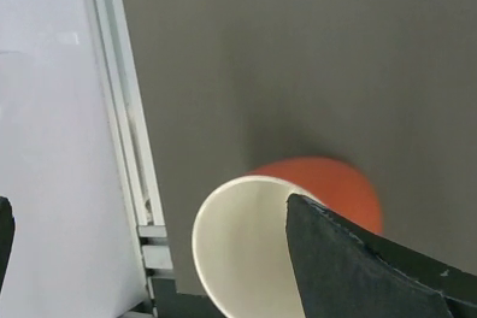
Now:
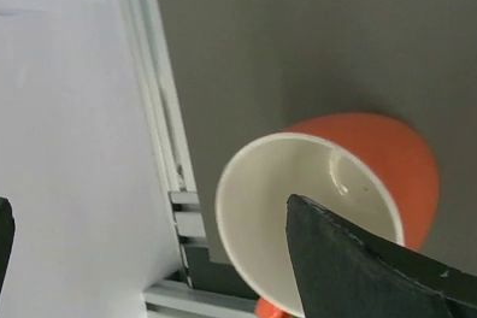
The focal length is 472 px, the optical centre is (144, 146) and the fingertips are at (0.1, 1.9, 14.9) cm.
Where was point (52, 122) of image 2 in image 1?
[26, 158]
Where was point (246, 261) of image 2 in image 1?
[218, 289]
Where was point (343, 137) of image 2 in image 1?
[300, 178]
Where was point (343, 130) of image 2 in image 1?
[300, 172]
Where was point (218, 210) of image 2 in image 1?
[194, 241]
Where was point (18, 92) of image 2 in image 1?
out of view
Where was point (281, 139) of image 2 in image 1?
[248, 180]
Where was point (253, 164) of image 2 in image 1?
[225, 202]
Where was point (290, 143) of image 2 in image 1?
[255, 184]
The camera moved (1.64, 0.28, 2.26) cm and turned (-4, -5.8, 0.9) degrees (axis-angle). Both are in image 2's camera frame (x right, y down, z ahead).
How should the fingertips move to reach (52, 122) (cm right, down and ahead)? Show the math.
Same point in image 1: (26, 158)
Lens distortion: small
Corrected for the turn = (26, 158) rotated by (4, 5.8, -0.9) degrees = (76, 127)
Disparity in x = 76 − 52 = 24 px
Pixels from centre = 76 − 144 = -68 px
Depth = (focal length × move right − pixels from centre × move ahead) ÷ disparity = (472 × 1.64 − (-68) × 2.26) ÷ 24 = (774.08 − (-153.68)) ÷ 24 = 927.76 ÷ 24 = 38.7 cm
Right of the camera = (x − centre x) × depth ÷ focal length = (52 − 144) × 38.7 ÷ 472 = -7.5 cm
Down from the camera = (y − centre y) × depth ÷ focal length = (122 − 146) × 38.7 ÷ 472 = -2.0 cm
Offset = (right, down, depth) − fingertips = (-7.5, -2.0, 38.7) − (0.1, 1.9, 14.9) = (-7.6, -3.9, 23.8) cm
Would closing now pinch that exact spot? no
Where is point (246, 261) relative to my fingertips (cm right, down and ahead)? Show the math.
Same point in image 1: (218, 289)
Lens distortion: small
Corrected for the turn = (218, 289) rotated by (4, 5.8, -0.9) degrees = (268, 255)
Disparity in x = 268 − 246 = 22 px
Pixels from centre = 268 − 144 = 124 px
Depth = (focal length × move right − pixels from centre × move ahead) ÷ disparity = (472 × 1.64 − 124 × 2.26) ÷ 22 = (774.08 − 280.24) ÷ 22 = 493.84 ÷ 22 = 22.4 cm
Right of the camera = (x − centre x) × depth ÷ focal length = (246 − 144) × 22.4 ÷ 472 = 4.8 cm
Down from the camera = (y − centre y) × depth ÷ focal length = (261 − 146) × 22.4 ÷ 472 = 5.5 cm
Offset = (right, down, depth) − fingertips = (4.8, 5.5, 22.4) − (0.1, 1.9, 14.9) = (4.7, 3.6, 7.5) cm
Would closing now pinch that exact spot? no
